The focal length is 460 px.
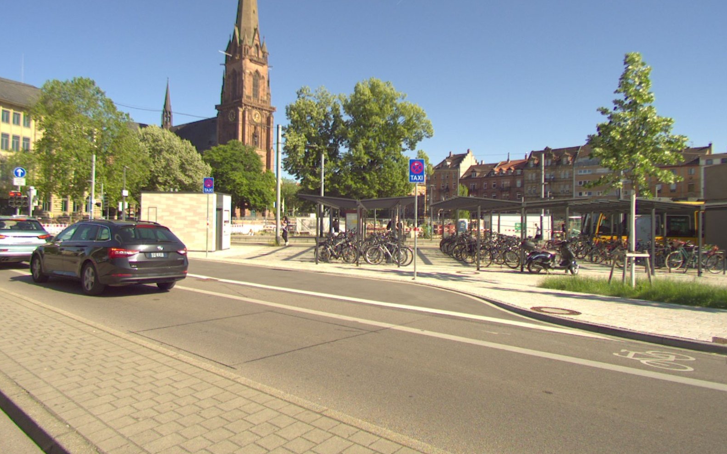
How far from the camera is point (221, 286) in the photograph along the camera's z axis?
1106 cm

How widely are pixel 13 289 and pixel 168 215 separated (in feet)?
42.2

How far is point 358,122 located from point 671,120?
49957 mm

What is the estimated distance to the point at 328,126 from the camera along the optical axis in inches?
2705

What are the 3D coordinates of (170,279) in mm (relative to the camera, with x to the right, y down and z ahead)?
(-3873, 1024, 8914)

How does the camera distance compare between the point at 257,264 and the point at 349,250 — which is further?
the point at 349,250

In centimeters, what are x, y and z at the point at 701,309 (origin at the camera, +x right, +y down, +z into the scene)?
(634, 150, 923)

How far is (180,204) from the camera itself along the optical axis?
70.8 ft

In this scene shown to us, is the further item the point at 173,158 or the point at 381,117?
the point at 173,158

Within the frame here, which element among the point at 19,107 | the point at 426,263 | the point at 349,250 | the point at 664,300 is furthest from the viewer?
the point at 19,107

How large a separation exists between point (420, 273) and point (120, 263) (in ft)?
30.9

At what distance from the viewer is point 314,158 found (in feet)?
197

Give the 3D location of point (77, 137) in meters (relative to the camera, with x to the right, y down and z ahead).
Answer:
(-40.04, -12.12, 60.50)

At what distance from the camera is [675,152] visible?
11.3 meters

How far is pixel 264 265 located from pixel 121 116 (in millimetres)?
58872

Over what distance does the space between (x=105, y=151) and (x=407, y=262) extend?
57.1 metres

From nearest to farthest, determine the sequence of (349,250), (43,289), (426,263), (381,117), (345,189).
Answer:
(43,289) < (349,250) < (426,263) < (381,117) < (345,189)

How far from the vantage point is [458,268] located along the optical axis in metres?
17.2

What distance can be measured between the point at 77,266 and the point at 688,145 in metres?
14.7

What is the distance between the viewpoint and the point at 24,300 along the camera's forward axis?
7158 millimetres

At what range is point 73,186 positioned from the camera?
6201cm

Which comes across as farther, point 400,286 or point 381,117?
point 381,117

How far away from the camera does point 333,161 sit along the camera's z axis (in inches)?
2503
